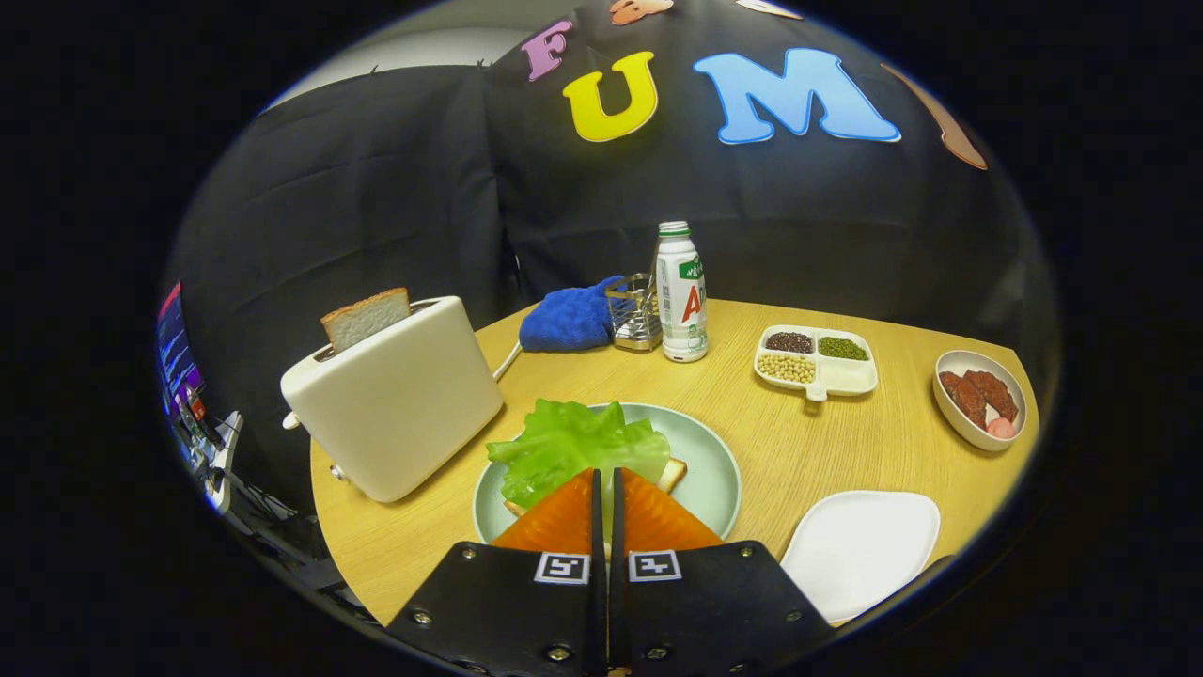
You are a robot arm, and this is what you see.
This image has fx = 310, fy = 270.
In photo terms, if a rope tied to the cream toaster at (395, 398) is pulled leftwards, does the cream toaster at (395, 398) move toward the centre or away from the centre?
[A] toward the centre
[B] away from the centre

[B]

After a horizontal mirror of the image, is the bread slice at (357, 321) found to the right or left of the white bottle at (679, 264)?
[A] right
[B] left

[A]

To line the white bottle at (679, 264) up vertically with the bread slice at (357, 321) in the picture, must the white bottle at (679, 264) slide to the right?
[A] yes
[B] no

[B]

